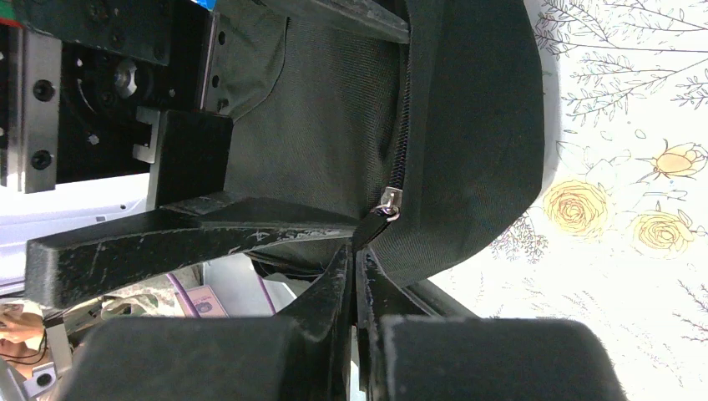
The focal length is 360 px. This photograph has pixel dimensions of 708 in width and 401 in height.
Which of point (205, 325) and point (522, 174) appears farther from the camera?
point (522, 174)

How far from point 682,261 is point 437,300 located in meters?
0.169

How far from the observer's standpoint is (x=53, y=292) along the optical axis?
0.101 meters

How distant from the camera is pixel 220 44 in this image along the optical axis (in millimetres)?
169

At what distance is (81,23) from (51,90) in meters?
0.022

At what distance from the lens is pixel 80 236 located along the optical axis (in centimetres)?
10.8

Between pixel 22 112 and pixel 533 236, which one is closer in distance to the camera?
pixel 22 112

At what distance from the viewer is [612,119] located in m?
0.197

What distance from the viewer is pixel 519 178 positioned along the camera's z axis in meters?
0.213

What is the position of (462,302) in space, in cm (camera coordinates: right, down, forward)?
(8.6, 8.0, 29.5)

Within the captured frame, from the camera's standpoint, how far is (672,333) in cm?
19.1

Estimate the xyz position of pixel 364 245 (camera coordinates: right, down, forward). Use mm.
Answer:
(3, 15, 137)

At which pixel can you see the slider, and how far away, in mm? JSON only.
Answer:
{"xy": [389, 199], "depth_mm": 153}

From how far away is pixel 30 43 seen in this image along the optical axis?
96mm

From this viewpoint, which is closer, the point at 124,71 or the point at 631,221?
the point at 124,71

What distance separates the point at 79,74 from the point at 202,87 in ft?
0.174

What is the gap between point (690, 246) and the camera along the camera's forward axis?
180mm
